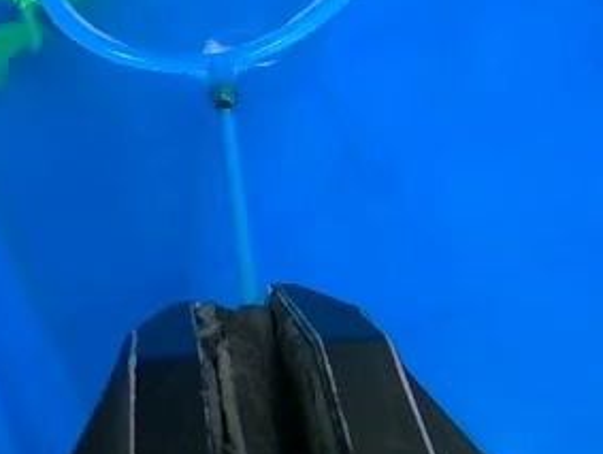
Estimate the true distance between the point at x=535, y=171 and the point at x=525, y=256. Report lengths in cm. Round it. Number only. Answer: 2
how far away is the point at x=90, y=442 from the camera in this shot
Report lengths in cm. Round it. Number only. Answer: 6
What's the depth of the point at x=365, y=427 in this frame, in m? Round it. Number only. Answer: 0.07
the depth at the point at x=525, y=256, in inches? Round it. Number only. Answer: 7
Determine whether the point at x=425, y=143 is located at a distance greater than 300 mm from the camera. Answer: No.
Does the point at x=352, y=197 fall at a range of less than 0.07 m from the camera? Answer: No.
